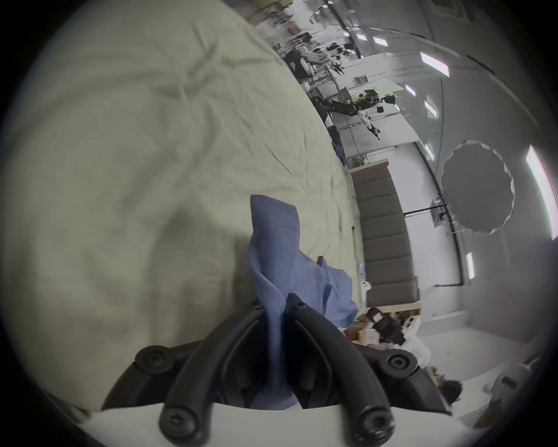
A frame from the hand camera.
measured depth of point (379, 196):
110.7 cm.
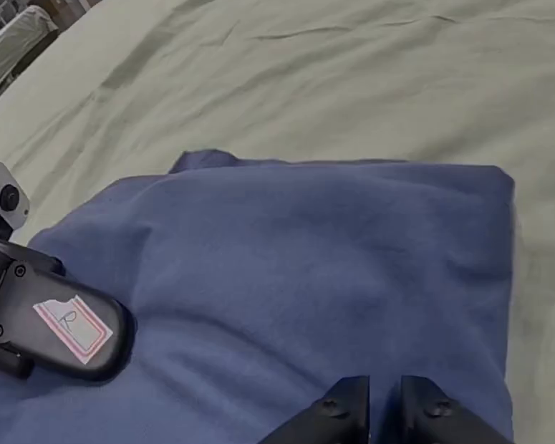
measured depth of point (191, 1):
47.8 cm.
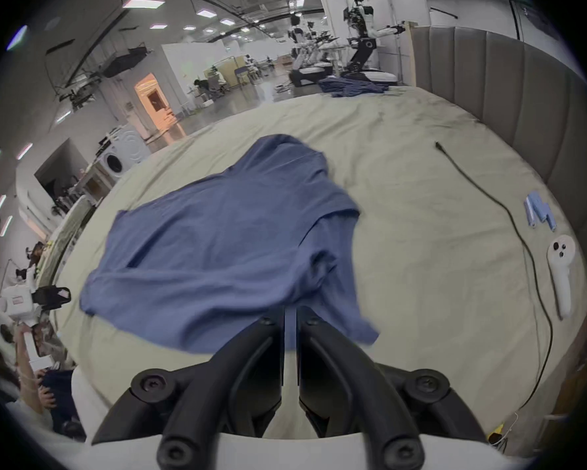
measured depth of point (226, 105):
373.3 cm.
